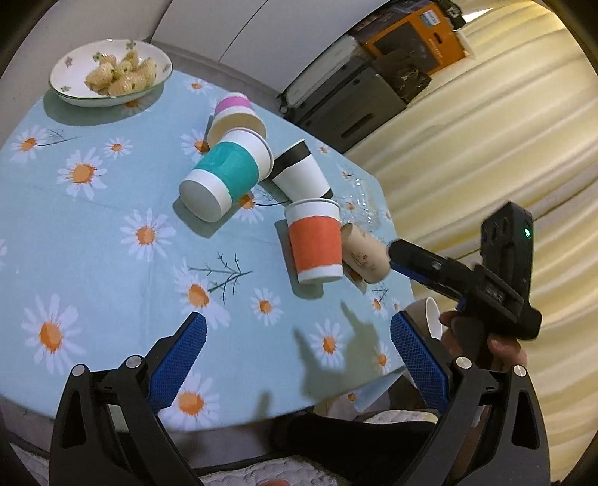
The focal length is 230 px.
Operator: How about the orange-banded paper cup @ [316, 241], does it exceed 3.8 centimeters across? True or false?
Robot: true
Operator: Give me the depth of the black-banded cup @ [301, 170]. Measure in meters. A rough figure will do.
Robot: The camera is 0.29 meters from the black-banded cup @ [301, 170].
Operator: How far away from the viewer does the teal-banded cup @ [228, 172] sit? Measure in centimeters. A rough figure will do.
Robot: It's roughly 20 centimeters from the lens.
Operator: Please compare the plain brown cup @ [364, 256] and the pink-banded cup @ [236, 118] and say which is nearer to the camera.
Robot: I'd say the pink-banded cup.
